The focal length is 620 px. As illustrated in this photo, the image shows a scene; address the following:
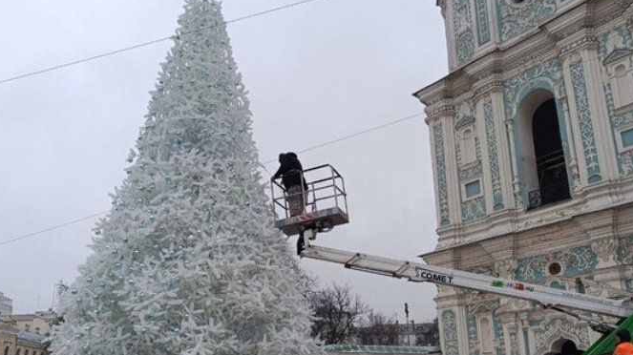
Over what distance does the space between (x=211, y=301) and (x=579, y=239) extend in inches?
521

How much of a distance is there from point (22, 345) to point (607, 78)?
62.0 meters

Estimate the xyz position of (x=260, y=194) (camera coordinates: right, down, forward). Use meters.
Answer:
(-0.70, 0.21, 7.71)

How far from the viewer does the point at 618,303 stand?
1037cm

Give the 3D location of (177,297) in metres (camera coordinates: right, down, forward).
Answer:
(-1.45, 1.25, 6.54)

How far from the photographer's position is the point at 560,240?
1732 centimetres

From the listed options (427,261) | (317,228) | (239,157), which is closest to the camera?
(239,157)

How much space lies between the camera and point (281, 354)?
688cm

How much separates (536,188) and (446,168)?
10.6ft

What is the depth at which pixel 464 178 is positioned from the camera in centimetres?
2079

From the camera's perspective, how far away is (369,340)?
62435mm

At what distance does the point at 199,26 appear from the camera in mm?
8504

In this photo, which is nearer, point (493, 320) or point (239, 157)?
point (239, 157)

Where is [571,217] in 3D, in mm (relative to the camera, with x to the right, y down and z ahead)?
(6897, 1070, 16816)

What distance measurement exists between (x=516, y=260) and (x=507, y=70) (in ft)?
20.7

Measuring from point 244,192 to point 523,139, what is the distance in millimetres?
14421

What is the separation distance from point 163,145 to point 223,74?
1304 millimetres

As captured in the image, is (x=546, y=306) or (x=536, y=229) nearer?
(x=546, y=306)

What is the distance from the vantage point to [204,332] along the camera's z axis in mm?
6394

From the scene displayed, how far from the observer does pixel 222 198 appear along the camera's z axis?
7165mm

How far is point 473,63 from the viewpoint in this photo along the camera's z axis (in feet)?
68.2

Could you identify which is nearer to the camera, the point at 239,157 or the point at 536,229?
the point at 239,157

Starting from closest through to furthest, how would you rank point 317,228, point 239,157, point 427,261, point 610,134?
point 239,157 < point 317,228 < point 610,134 < point 427,261
